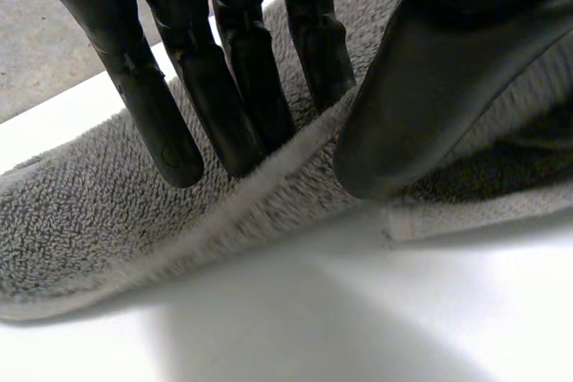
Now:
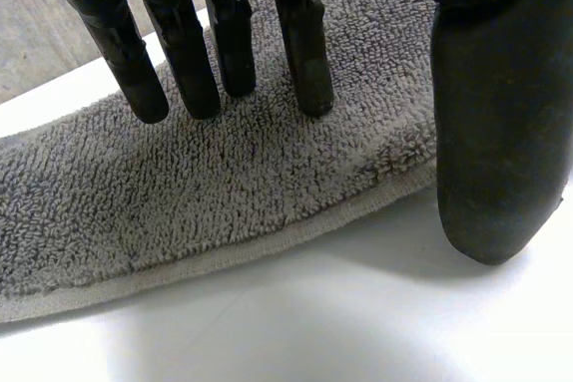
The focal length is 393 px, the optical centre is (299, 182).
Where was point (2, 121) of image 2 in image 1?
[69, 106]
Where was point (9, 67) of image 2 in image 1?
[76, 54]
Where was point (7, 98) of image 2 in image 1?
[73, 83]
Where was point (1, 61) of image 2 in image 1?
[69, 49]
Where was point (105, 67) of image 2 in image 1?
[160, 55]
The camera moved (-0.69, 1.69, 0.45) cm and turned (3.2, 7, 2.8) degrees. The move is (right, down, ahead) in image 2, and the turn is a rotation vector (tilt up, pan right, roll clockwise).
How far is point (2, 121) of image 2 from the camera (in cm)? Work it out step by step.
Match in image 1: (69, 106)
Lens distortion: small
Without the rotation = (69, 106) rotated by (-3.2, -7, -2.8) degrees = (-2, 136)
Disparity in y = 136 - 121 = 15 px
Pixels from centre = 136 - 182 = -46 px
Depth = (focal length * move down - pixels from centre * move ahead) / disparity = (393 * 1.69 - (-46) * 0.45) / 15 = (664.17 - (-20.7)) / 15 = 684.87 / 15 = 45.7 cm
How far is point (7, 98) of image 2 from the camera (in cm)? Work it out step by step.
Match in image 1: (73, 83)
Lens distortion: small
Without the rotation = (73, 83) rotated by (-3.2, -7, -2.8) degrees = (3, 112)
Disparity in y = 112 - 98 = 14 px
Pixels from centre = 112 - 182 = -70 px
Depth = (focal length * move down - pixels from centre * move ahead) / disparity = (393 * 1.69 - (-70) * 0.45) / 14 = (664.17 - (-31.5)) / 14 = 695.67 / 14 = 49.7 cm
